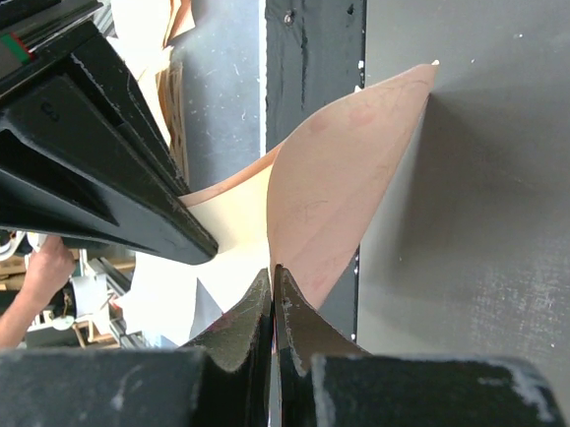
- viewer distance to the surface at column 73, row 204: 122 mm
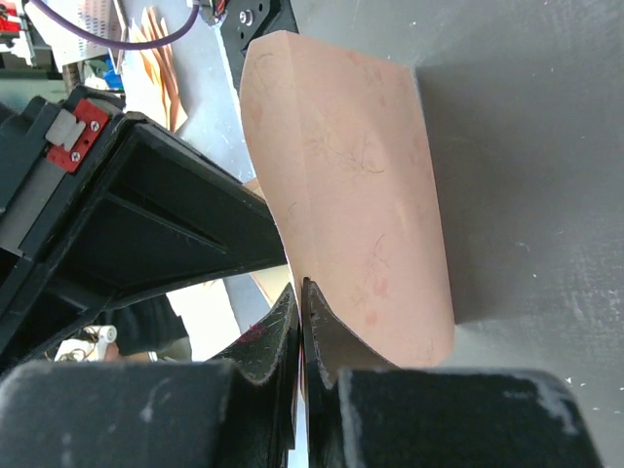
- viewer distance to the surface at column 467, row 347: 237 mm
